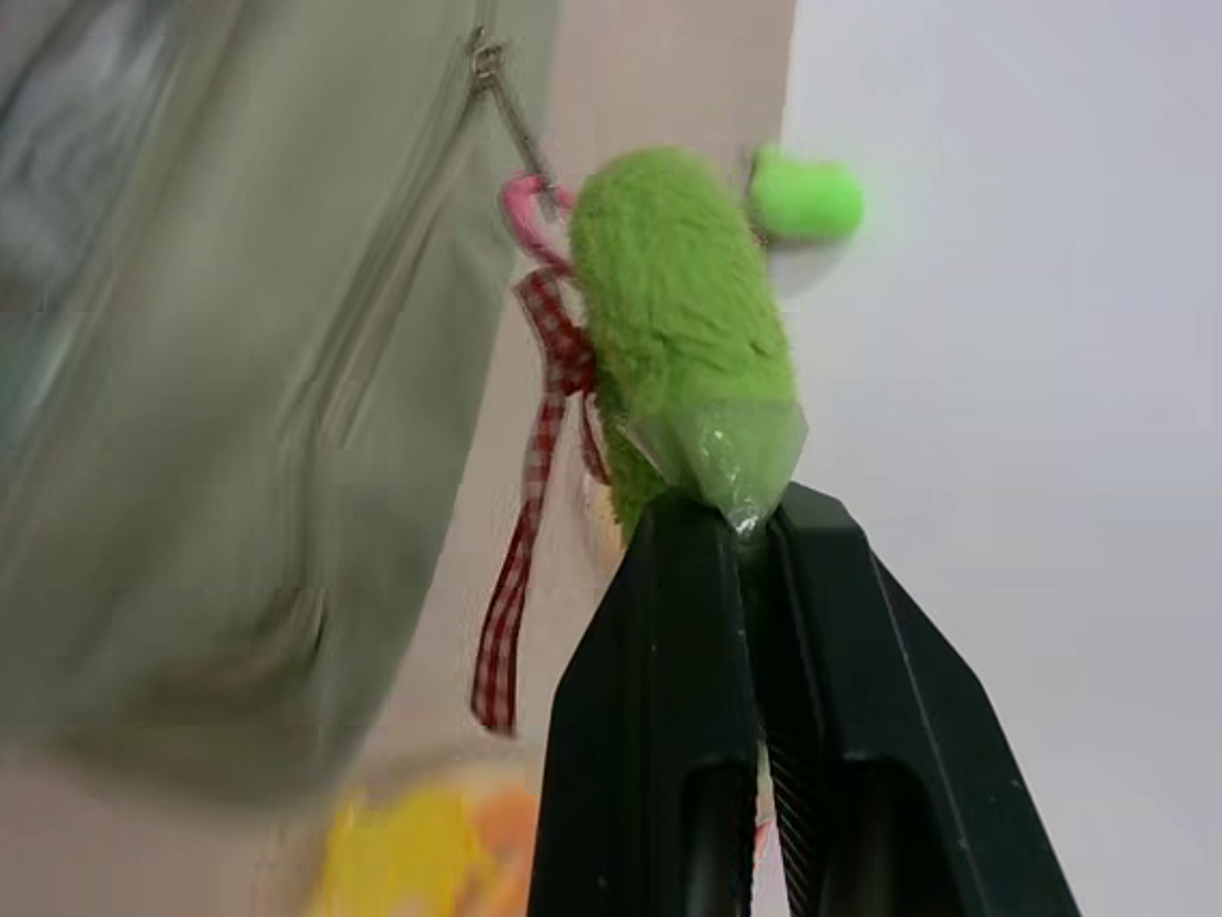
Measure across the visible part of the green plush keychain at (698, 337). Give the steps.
Physical size ≈ 2.3 cm
Edge pixels: (596, 358), (782, 321)
Size in pixels = sqrt((782 - 596)^2 + (358 - 321)^2) = 190 px
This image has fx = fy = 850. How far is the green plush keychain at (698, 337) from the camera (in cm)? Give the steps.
Depth = focal length * physical size / size in pixels = 850 * 2.3 / 190 = 10.3 cm
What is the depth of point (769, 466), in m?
0.087
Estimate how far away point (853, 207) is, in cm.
66.9
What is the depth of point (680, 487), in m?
0.088
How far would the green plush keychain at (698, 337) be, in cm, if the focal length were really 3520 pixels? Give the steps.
Depth = focal length * physical size / size in pixels = 3520 * 2.3 / 190 = 42.6 cm
